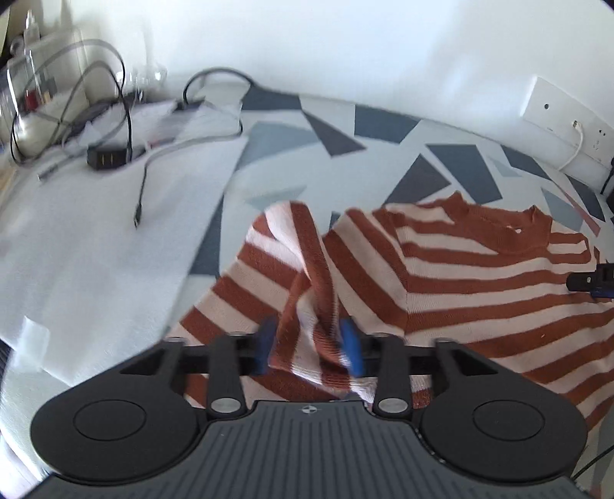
- Distance from the spot at pixel <218, 403> to the rust-and-cream striped sweater at <480, 276>? Round it.
- 23 cm.
- Estimate how far from the lens the spot at pixel <378, 23> is. Round it.
- 32 cm.
- i need the depth for the rust-and-cream striped sweater at <480, 276>
Round it.
- 22 cm.
- Tell me how far into the scene the spot at pixel <446, 214> sits, measured from the camera. Round it.
- 26 cm.
- Give me the range from the camera to the spot at pixel <389, 37>. Round it.
- 33 cm.
- For this image, determine the depth of the white towel at <96, 238>. Round it.
- 23 cm.
